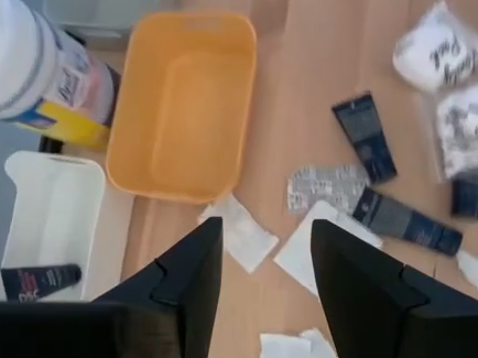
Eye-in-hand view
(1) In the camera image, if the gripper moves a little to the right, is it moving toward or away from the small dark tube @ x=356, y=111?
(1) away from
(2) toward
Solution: 2
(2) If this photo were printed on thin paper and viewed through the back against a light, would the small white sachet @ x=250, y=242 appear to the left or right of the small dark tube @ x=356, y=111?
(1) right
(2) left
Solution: 1
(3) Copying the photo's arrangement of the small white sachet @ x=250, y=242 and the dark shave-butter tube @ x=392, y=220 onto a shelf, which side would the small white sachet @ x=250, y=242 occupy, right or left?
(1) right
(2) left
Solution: 2
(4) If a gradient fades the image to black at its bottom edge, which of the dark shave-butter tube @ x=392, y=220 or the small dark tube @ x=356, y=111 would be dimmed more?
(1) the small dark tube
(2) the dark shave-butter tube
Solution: 2
